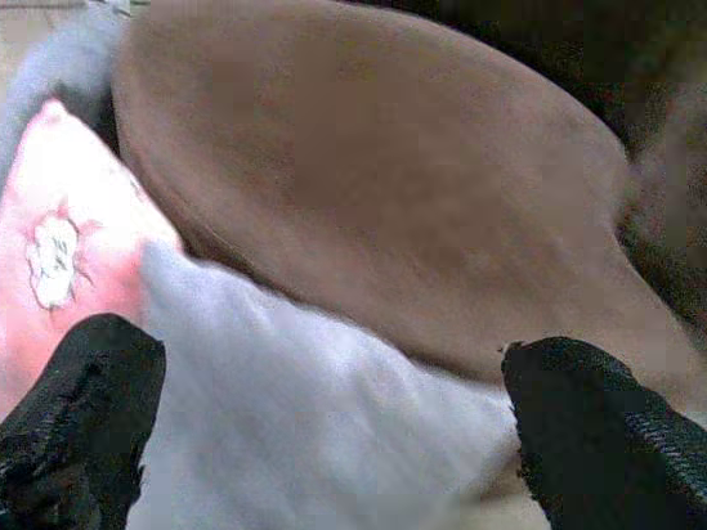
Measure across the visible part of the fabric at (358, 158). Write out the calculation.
Actual size ≈ 59.1 cm
Edges: (121, 46), (662, 302)
Size in the image = √((662 − 121)² + (302 − 46)²) = 599 px
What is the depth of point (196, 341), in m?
0.339
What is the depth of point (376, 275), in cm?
37.9
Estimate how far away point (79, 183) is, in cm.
46.7
